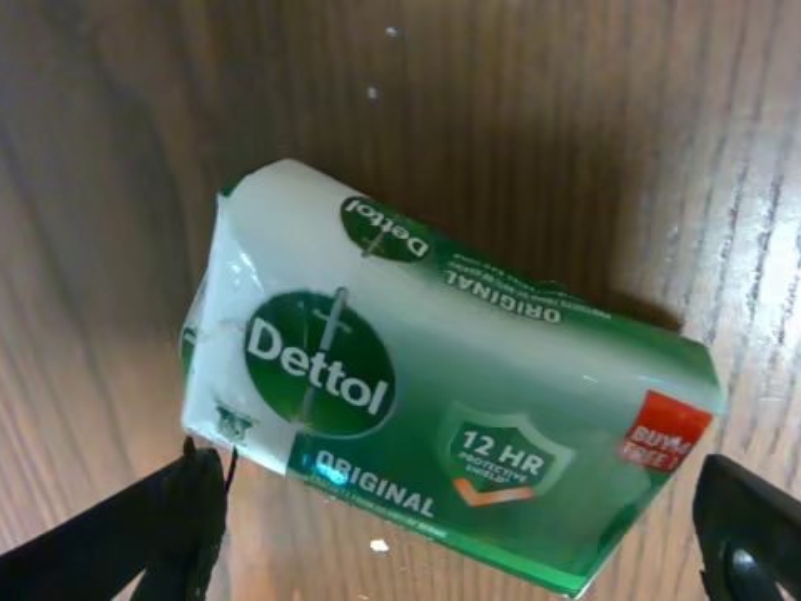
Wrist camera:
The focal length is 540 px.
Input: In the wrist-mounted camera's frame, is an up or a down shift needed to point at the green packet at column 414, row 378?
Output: up
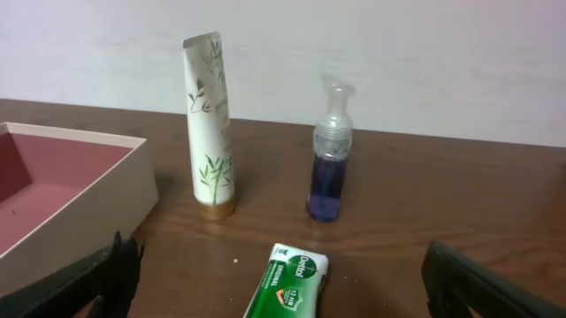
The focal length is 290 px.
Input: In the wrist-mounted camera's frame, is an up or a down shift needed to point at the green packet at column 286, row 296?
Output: down
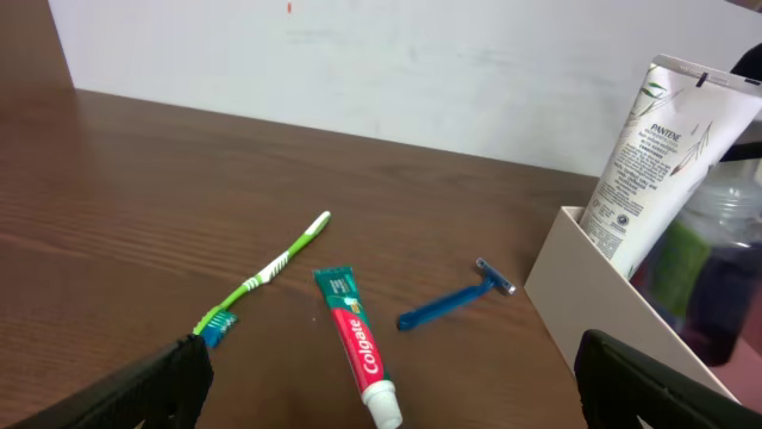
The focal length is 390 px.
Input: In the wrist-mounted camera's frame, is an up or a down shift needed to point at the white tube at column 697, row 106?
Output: up
